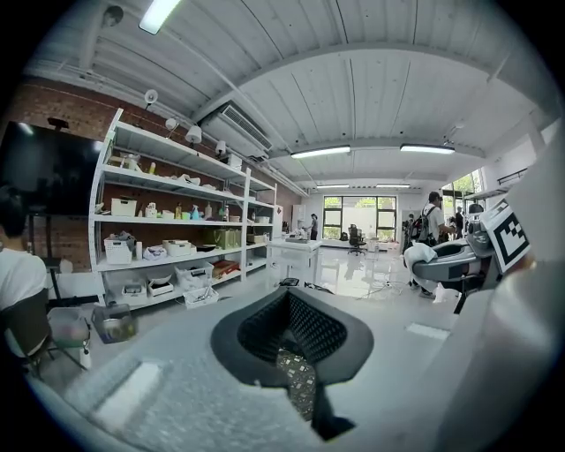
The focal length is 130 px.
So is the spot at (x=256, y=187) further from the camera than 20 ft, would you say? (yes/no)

No

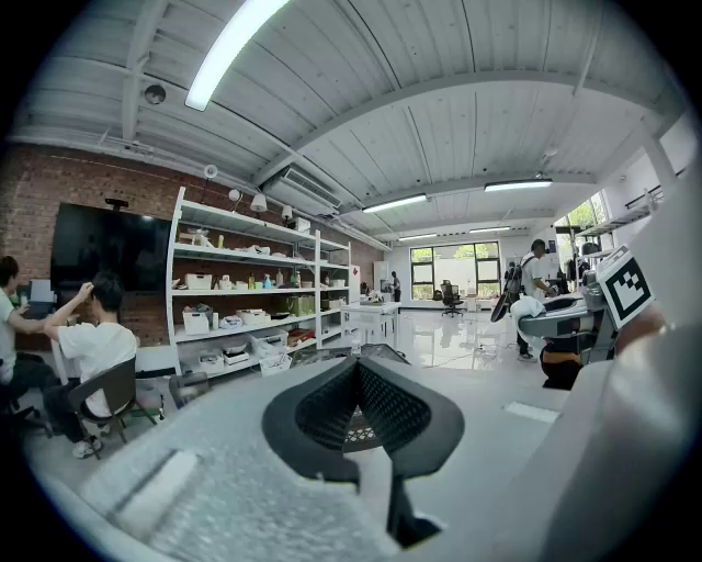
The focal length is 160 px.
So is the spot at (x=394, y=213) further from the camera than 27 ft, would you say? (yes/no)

No

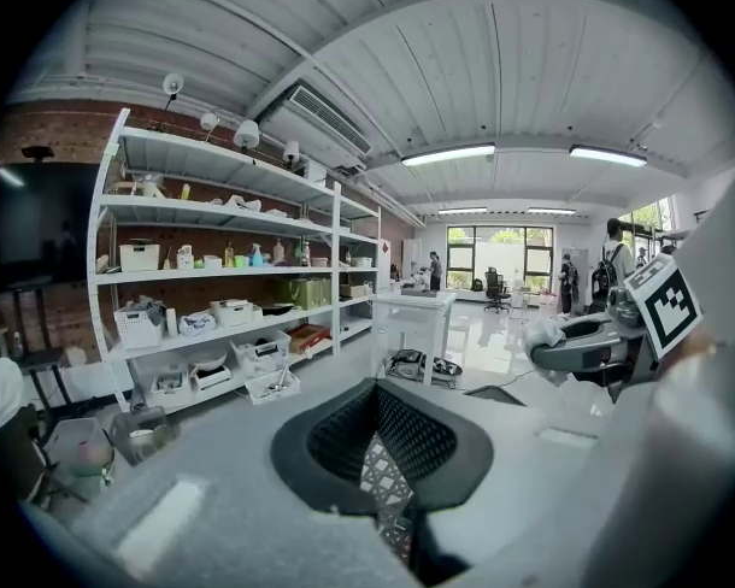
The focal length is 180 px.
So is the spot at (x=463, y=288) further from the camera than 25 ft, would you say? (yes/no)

No

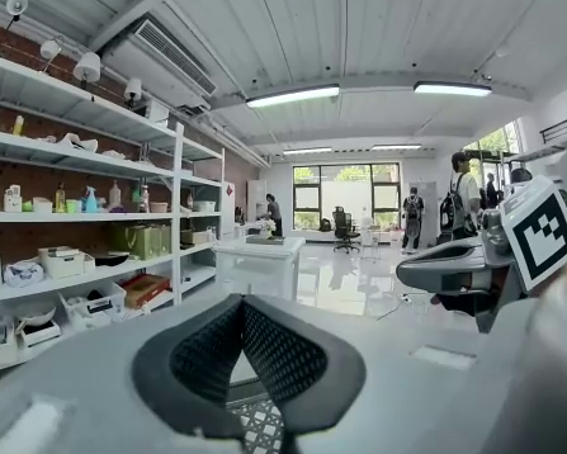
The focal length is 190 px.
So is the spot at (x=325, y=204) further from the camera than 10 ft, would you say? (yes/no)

Yes

